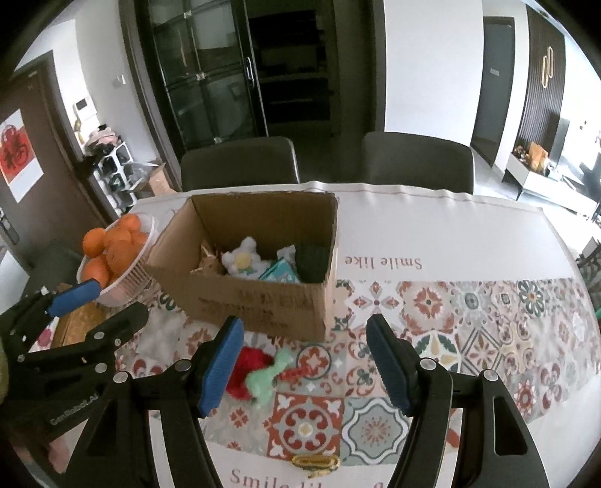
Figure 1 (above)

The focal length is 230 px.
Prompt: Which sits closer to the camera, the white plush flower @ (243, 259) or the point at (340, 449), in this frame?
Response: the point at (340, 449)

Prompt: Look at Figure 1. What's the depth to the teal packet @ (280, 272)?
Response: around 30.7 cm

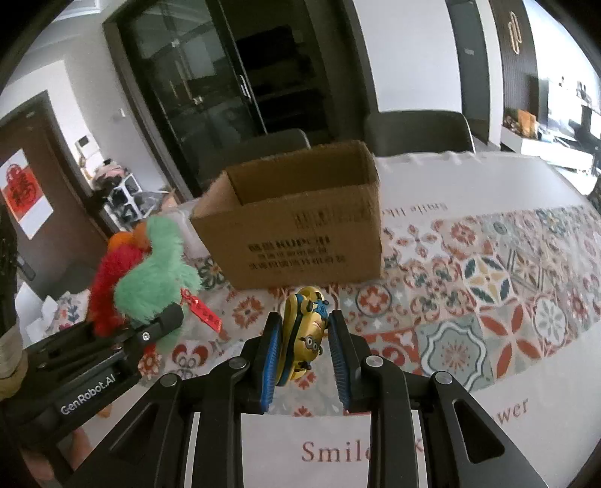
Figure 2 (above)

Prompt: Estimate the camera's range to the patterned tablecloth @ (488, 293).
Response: around 24.7 cm

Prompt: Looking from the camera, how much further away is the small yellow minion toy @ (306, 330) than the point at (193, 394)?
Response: around 3.9 cm

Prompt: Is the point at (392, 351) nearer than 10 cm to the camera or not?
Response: nope

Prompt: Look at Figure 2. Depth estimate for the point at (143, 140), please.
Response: around 124.2 cm

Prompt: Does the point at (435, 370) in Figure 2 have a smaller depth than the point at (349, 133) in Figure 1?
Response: yep

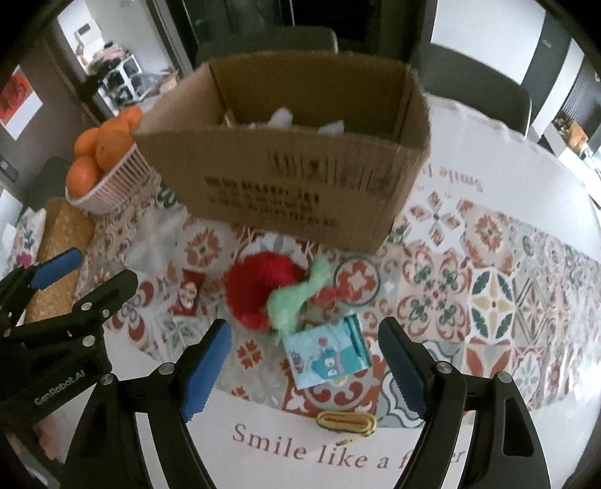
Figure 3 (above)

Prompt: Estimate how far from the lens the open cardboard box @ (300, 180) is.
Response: around 15.3 cm

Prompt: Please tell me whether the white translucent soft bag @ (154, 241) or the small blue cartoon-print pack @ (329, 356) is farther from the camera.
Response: the white translucent soft bag

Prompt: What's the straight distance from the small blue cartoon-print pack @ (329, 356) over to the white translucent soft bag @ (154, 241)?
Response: around 27.2 cm

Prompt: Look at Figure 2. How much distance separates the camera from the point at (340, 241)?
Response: around 26.6 cm

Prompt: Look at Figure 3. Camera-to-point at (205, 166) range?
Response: around 16.2 cm

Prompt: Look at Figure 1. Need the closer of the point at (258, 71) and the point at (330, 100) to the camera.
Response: the point at (258, 71)

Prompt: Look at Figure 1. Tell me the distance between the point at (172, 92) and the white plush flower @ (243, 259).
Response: around 159.8 cm

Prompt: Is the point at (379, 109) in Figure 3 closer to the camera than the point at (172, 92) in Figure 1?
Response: yep

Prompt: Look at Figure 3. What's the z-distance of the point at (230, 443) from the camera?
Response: around 18.5 cm

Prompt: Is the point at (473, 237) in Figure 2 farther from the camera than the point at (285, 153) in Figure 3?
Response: yep

